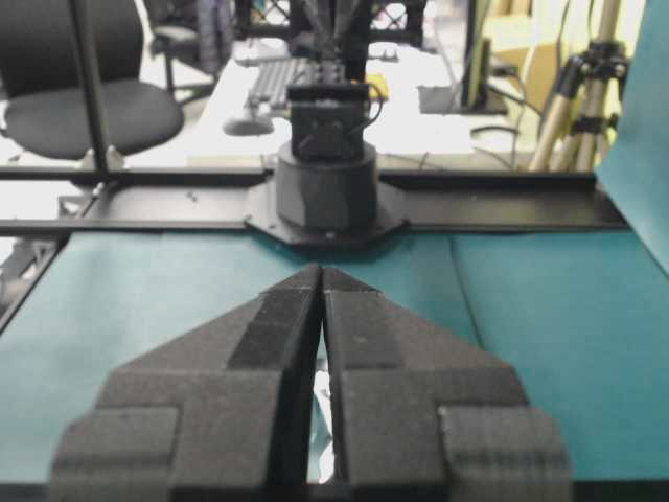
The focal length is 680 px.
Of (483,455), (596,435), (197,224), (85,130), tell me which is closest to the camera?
(483,455)

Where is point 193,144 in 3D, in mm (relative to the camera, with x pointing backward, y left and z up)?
(-1229, 247, 210)

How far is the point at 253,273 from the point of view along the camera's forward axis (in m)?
0.746

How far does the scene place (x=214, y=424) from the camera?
79 mm

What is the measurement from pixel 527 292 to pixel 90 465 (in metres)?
0.687

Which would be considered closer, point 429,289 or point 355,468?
point 355,468

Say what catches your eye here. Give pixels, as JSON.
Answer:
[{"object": "silver bag", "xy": [323, 395]}, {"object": "office chair", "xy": [78, 99]}]

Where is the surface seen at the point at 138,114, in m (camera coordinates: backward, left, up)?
(-1.962, 0.554, 0.423)

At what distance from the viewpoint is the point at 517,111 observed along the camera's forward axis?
60.23 inches

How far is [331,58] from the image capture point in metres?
0.738

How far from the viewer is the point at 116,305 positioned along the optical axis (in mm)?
692

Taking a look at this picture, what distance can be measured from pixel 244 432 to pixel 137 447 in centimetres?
1.2

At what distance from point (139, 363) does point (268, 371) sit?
18mm

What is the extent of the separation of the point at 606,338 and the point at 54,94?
1.984 meters

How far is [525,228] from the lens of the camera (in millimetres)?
838

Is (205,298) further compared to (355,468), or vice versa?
(205,298)

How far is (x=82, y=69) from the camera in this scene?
2.881ft

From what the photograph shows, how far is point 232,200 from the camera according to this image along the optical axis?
92.2 centimetres
